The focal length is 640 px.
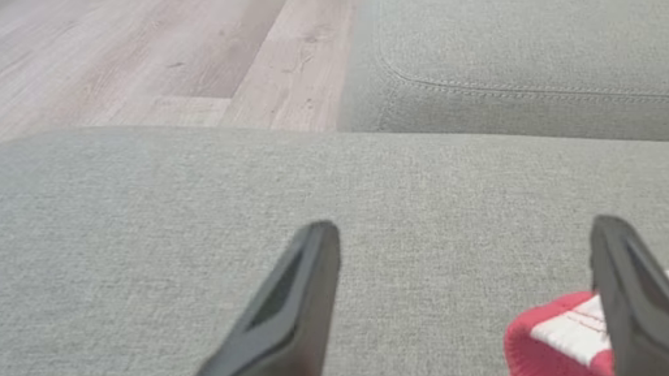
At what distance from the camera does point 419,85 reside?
1.789ft

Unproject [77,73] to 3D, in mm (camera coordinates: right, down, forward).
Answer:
(-499, -228, 1371)

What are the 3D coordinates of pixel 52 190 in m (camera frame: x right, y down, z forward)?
(-0.138, 0.001, 0.348)

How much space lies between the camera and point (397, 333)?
23.7 centimetres

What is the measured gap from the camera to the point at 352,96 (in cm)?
61.3

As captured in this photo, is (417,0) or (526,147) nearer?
(526,147)

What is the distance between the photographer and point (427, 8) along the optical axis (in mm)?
632

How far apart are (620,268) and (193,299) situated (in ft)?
0.673

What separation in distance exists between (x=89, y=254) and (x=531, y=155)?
234 millimetres

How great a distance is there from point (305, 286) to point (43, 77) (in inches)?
55.29

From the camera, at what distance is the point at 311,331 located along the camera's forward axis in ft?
0.288

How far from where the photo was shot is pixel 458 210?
30.6 centimetres

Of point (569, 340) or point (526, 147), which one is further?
point (526, 147)

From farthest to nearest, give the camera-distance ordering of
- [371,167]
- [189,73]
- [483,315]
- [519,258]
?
1. [189,73]
2. [371,167]
3. [519,258]
4. [483,315]

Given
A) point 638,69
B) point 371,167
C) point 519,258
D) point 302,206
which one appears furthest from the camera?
point 638,69

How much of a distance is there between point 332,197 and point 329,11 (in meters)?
1.469

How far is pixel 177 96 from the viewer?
1275mm

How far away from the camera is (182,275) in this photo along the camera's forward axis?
27.9 cm

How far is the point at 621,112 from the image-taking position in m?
0.515

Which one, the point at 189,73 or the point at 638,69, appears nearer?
the point at 638,69

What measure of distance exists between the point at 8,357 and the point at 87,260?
5.5 cm

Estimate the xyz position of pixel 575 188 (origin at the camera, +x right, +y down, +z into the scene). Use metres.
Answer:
(0.126, 0.000, 0.319)

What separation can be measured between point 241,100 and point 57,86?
0.354 meters
